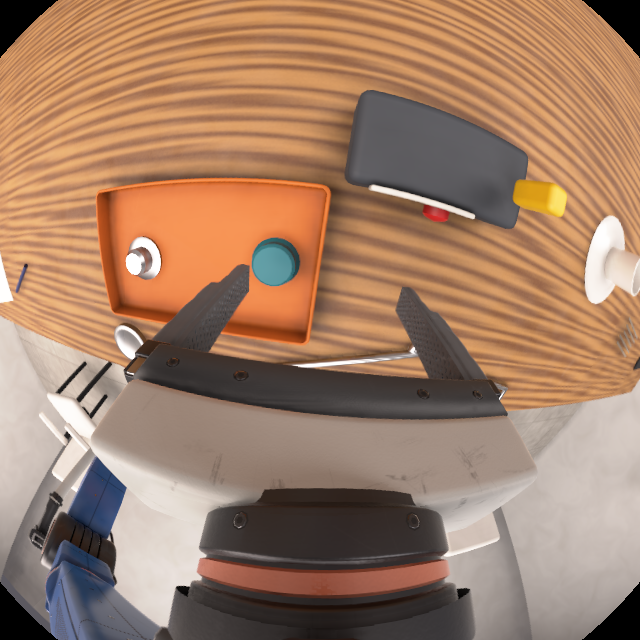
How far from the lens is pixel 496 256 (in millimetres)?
257

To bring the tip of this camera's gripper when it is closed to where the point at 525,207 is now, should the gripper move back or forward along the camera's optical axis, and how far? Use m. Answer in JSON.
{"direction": "back", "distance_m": 0.062}

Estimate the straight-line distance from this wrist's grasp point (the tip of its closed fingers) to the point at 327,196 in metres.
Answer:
0.087

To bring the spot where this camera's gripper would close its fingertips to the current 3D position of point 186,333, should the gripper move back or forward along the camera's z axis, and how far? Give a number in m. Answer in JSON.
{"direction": "back", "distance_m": 0.103}

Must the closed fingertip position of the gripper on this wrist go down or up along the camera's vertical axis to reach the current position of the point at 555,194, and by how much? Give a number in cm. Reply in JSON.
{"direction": "up", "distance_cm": 6.2}

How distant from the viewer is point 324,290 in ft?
0.952

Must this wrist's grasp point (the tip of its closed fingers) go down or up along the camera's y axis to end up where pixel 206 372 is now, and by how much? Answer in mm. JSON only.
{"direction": "down", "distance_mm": 43}

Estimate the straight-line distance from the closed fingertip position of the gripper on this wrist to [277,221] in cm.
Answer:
10.1

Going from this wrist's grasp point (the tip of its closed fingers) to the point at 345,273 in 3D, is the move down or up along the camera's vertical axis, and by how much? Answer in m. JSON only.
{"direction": "up", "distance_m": 0.026}

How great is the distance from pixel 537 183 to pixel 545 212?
23 millimetres

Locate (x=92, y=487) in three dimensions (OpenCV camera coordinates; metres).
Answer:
(-0.400, 0.295, 0.233)

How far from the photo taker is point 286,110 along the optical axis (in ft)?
0.626

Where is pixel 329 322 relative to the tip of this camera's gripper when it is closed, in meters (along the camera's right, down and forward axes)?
(0.007, 0.030, 0.104)

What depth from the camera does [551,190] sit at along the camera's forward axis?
4.14 inches

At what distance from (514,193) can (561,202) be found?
48 mm

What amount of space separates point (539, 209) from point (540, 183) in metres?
0.021

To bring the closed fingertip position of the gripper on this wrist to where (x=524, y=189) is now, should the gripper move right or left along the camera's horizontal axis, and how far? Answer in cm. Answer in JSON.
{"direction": "right", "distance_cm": 16.0}

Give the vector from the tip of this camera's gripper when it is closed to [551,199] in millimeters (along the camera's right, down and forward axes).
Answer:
(161, -59, -99)

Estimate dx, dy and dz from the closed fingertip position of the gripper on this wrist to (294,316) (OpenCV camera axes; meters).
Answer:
(-0.036, 0.023, 0.097)

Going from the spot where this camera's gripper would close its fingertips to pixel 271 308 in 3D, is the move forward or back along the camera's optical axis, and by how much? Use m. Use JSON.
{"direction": "forward", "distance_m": 0.093}
